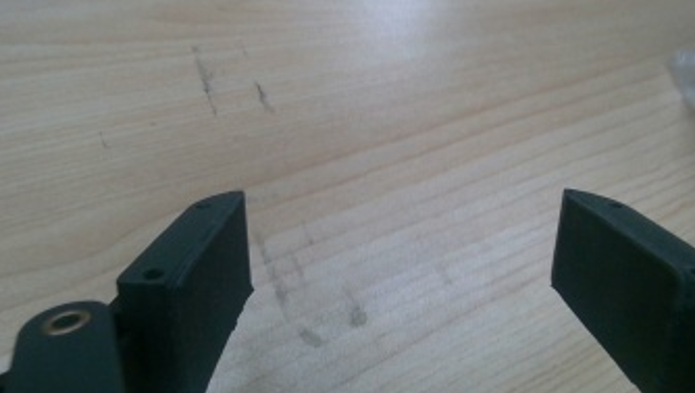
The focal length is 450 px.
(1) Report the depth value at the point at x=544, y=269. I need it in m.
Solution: 0.166 m
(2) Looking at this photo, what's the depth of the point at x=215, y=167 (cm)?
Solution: 17.4 cm
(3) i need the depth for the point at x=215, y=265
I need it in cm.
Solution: 8.0 cm
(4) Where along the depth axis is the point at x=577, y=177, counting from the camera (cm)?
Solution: 19.2 cm
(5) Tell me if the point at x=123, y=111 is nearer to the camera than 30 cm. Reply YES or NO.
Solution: YES
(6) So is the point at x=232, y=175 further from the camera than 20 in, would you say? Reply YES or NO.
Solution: NO
